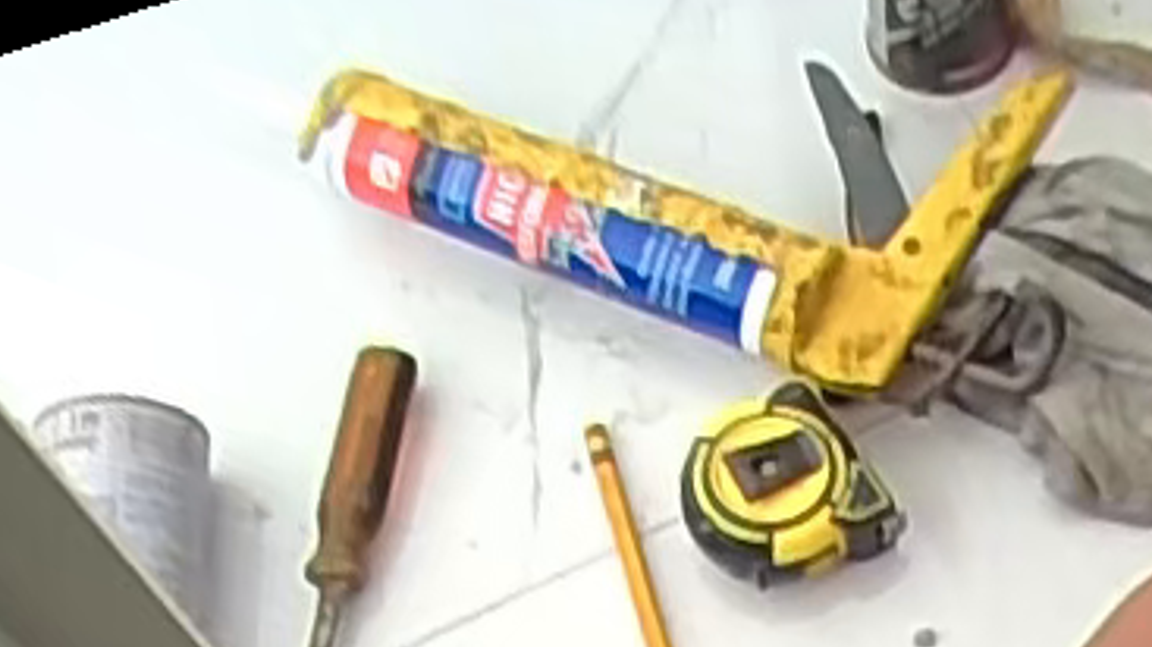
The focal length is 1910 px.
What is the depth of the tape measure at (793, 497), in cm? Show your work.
Endpoints: (740, 403), (860, 563)
True span ≈ 7.7 cm
Span in pixels = √((860 - 740)² + (563 - 403)²) = 200 px
Distance from the camera = focal length · true span / span in pixels = 1910 · 7.7 / 200 = 73.5 cm
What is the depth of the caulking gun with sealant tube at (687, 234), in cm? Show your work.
Endpoints: (297, 151), (1038, 151)
True span ≈ 30.4 cm
Span in pixels = 1038 - 297 = 741 px
Distance from the camera = focal length · true span / span in pixels = 1910 · 30.4 / 741 = 78.4 cm
